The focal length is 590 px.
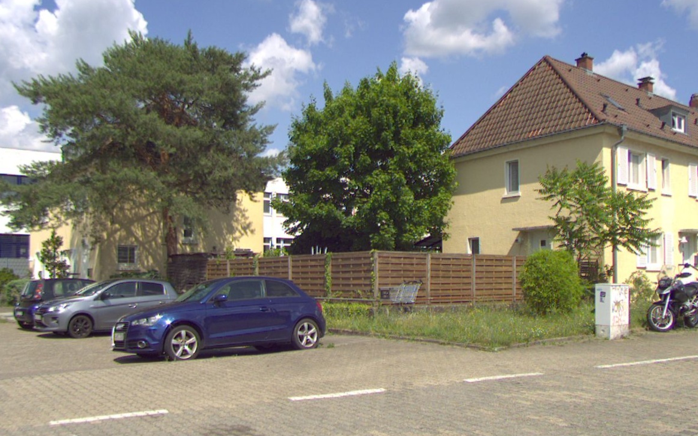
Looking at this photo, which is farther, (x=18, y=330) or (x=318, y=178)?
(x=318, y=178)

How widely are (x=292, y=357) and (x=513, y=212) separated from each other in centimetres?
1697

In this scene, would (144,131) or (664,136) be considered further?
(664,136)

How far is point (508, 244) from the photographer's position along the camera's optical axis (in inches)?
967

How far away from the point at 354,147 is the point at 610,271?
35.6 feet

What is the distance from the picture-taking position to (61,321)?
538 inches

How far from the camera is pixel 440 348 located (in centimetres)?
1022

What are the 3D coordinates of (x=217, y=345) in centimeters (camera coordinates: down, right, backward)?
(211, -225, -996)

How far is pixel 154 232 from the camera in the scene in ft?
85.2

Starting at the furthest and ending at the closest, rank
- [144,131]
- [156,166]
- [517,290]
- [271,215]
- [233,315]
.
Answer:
[271,215]
[156,166]
[144,131]
[517,290]
[233,315]

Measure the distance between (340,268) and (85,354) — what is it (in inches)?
293

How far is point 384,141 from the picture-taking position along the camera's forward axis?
24508 mm

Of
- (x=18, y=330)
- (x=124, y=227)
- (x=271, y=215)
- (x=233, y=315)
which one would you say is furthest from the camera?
(x=271, y=215)

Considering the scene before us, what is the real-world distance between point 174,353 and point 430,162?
17.3 m

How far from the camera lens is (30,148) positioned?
40.1m

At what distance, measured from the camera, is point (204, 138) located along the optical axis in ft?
70.3

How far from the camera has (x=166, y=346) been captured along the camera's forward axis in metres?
9.24

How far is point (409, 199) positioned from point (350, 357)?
14779 millimetres

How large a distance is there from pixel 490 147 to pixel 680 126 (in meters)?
9.14

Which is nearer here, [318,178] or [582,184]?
[582,184]

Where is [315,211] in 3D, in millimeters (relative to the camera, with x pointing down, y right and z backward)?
(-247, -1462, -25286)

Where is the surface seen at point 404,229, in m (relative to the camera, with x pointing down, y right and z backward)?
(0.47, 2.29, -25.40)

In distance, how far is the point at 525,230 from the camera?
24.0m
